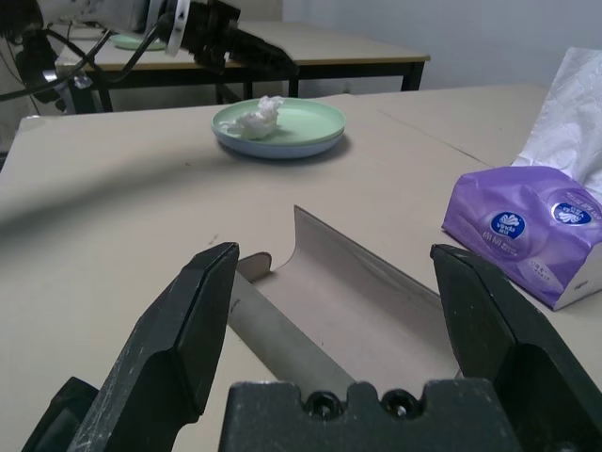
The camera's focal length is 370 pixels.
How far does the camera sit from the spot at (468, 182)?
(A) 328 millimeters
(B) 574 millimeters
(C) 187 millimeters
(A) 328 millimeters
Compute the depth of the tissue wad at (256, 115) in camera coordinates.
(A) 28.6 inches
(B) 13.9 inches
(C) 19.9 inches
(C) 19.9 inches
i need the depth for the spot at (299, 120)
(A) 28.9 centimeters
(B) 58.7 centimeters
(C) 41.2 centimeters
(B) 58.7 centimeters
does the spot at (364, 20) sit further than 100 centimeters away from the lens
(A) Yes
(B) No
(A) Yes
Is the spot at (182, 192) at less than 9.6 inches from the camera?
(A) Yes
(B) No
(B) No
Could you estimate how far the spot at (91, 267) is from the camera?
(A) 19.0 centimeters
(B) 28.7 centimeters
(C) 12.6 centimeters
(B) 28.7 centimeters
